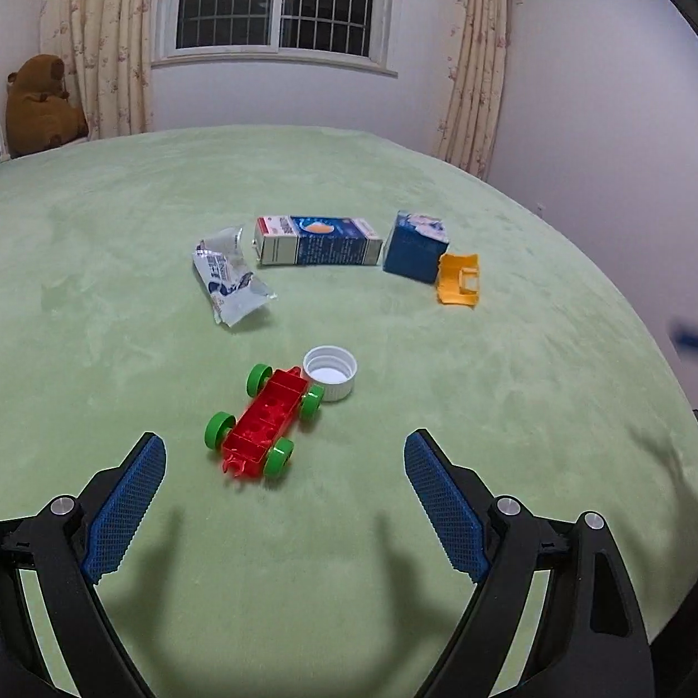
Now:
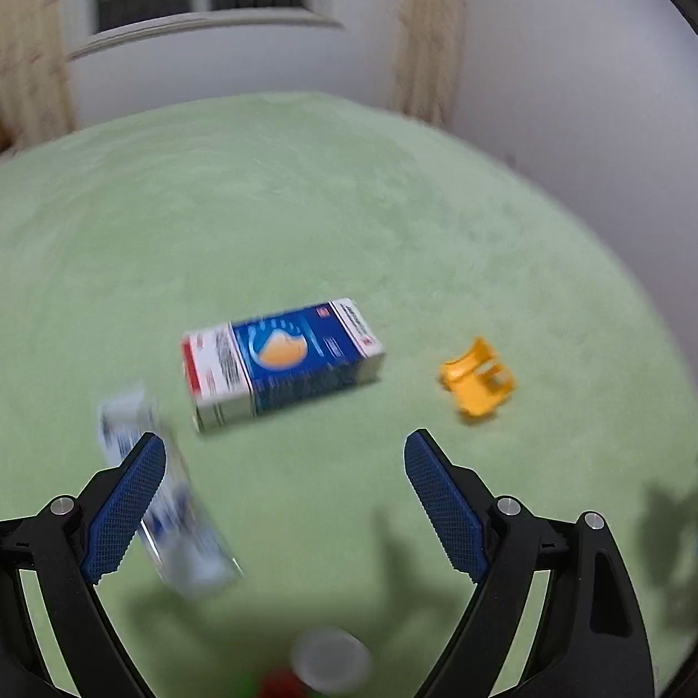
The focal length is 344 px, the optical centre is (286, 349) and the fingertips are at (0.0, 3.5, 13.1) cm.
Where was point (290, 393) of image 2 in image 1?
[320, 251]
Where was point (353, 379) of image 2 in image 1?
[361, 258]
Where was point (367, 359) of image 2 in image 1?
[370, 241]
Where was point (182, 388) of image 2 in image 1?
[255, 234]
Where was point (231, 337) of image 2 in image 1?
[289, 219]
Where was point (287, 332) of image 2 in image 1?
[323, 223]
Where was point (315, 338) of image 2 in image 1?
[340, 227]
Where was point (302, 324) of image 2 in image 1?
[332, 222]
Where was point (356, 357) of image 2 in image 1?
[363, 237]
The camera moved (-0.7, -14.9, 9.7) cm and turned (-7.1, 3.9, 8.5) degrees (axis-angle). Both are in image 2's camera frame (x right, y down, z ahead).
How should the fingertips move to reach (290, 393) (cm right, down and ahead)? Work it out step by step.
Same point in image 1: (320, 251)
Lens distortion: small
Corrected for the turn = (320, 251) rotated by (7.1, -3.9, -8.5) degrees = (279, 201)
Disparity in y = 201 - 393 = -192 px
Pixels from centre = 201 - 349 = -148 px
Depth = (focal length × move down - pixels from centre × move ahead) / disparity = (344 × (-14.9) - (-148) × 9.7) / (-192) = (-5125.6 - (-1435.6)) / (-192) = -3690 / (-192) = 19.2 cm
Right of the camera = (x - centre x) × depth / focal length = (290 - 286) × 19.2 / 344 = 0.2 cm
Down from the camera = (y - centre y) × depth / focal length = (393 - 349) × 19.2 / 344 = 2.5 cm
Offset = (right, down, depth) - fingertips = (0.2, 2.5, 19.2) - (0.0, 3.5, 13.1) = (0.2, -1.0, 6.1) cm
Between the fingers? no
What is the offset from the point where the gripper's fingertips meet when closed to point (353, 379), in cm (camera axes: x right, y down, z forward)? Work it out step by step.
Same point in image 1: (361, 258)
Lens distortion: small
Corrected for the turn = (361, 258) rotated by (7.1, -3.9, -8.5) degrees = (322, 203)
Disparity in y = 203 - 379 = -176 px
Pixels from centre = 203 - 349 = -146 px
Depth = (focal length × move down - pixels from centre × move ahead) / disparity = (344 × (-14.9) - (-146) × 9.7) / (-176) = (-5125.6 - (-1416.2)) / (-176) = -3709.4 / (-176) = 21.1 cm
Right of the camera = (x - centre x) × depth / focal length = (353 - 286) × 21.1 / 344 = 4.1 cm
Down from the camera = (y - centre y) × depth / focal length = (379 - 349) × 21.1 / 344 = 1.8 cm
Offset = (right, down, depth) - fingertips = (4.1, 1.8, 21.1) - (0.0, 3.5, 13.1) = (4.1, -1.7, 8.0) cm
Between the fingers? no
